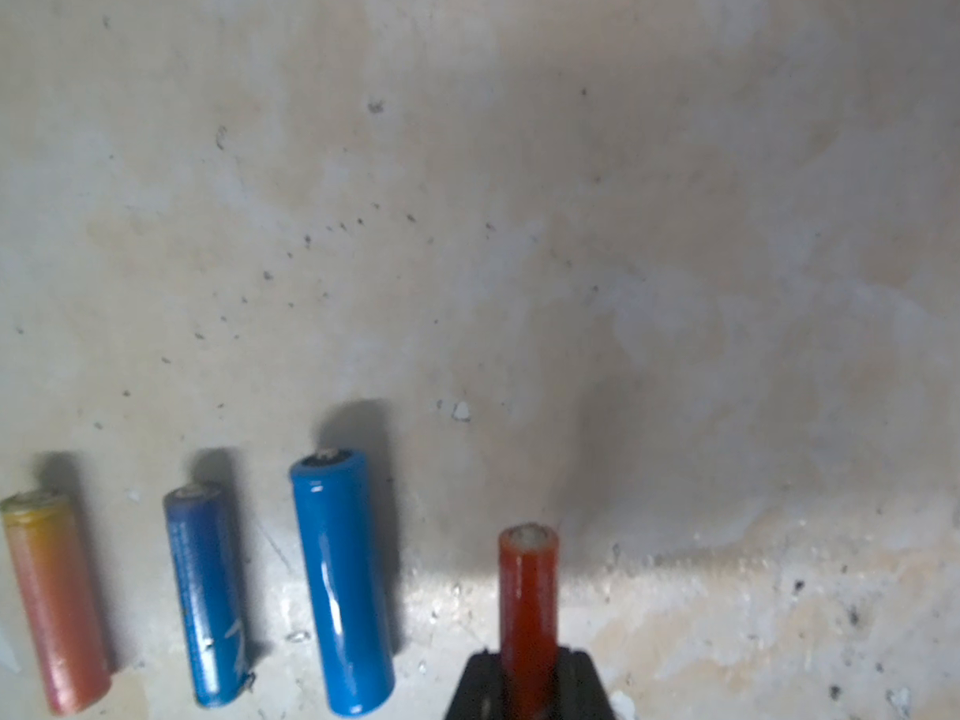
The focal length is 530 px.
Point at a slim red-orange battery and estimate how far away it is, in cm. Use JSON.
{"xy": [50, 563], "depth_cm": 10.1}
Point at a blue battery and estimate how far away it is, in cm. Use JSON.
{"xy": [329, 478], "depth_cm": 9.6}
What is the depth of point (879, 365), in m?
0.110
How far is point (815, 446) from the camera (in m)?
0.113
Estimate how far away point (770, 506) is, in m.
0.115
